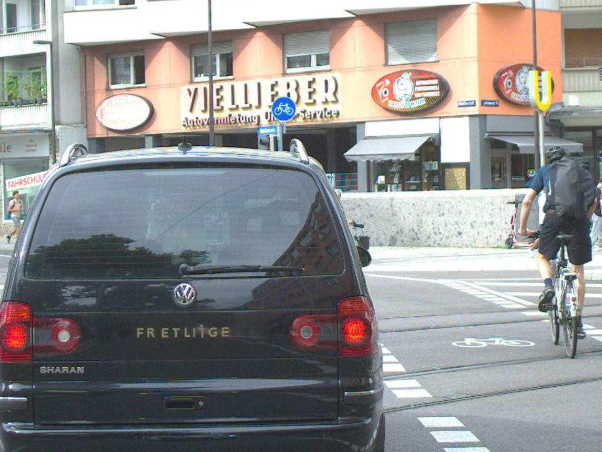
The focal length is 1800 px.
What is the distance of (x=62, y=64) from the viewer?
6833 centimetres

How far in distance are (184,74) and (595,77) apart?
14.9m

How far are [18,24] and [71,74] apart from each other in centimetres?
389

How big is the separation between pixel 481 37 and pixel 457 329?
3637 centimetres

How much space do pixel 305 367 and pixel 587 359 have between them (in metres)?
8.78

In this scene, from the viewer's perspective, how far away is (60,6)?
68.5 m

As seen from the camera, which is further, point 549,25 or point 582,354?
point 549,25

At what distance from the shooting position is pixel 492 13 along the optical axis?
179ft

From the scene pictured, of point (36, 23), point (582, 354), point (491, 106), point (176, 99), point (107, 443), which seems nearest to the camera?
point (107, 443)

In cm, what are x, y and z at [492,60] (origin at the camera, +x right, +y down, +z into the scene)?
(581, -498, 5476)

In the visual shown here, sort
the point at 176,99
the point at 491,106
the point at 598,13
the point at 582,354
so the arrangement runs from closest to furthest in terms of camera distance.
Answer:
the point at 582,354
the point at 491,106
the point at 598,13
the point at 176,99

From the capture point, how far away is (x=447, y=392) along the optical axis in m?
13.5

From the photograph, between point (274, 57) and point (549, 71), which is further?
point (274, 57)

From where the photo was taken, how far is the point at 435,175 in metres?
56.6

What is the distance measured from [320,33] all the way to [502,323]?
4015cm

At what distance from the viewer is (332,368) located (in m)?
7.31

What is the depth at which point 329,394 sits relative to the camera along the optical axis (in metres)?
7.21

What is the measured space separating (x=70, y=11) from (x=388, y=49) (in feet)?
47.5

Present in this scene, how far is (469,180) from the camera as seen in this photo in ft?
183

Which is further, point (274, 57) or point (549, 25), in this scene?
point (274, 57)

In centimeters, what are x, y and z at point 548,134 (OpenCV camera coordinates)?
(775, -285, 5665)

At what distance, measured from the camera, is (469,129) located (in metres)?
55.5

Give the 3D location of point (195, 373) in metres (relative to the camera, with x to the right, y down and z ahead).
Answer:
(-0.42, 0.58, 7.19)
